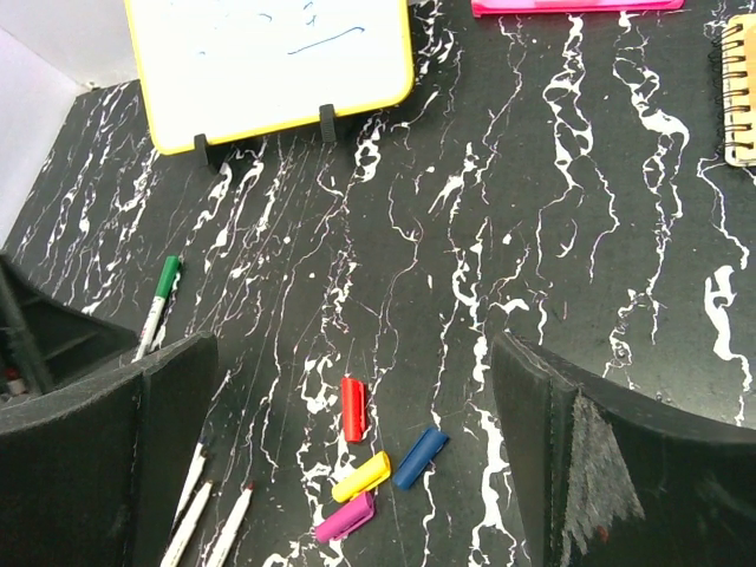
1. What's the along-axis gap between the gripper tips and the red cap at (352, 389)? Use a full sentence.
To be level with the red cap at (352, 389), the gripper must still advance 2.5 in.
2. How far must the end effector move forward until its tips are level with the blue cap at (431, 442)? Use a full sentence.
The gripper's remaining advance to be level with the blue cap at (431, 442) is 0.9 in.
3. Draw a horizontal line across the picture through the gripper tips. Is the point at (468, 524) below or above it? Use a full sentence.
In the picture, the point at (468, 524) is below the gripper tips.
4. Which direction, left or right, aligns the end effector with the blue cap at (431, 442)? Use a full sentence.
The side of the gripper that the blue cap at (431, 442) is on is the right.
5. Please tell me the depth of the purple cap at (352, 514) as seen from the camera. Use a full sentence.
The estimated depth of the purple cap at (352, 514) from the camera is 11.0 in.
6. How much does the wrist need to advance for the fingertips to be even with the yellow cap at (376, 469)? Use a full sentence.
Looking down the gripper's axis, the fingertips are behind the yellow cap at (376, 469) by 0.5 in.
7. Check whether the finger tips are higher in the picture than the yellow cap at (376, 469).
Yes.
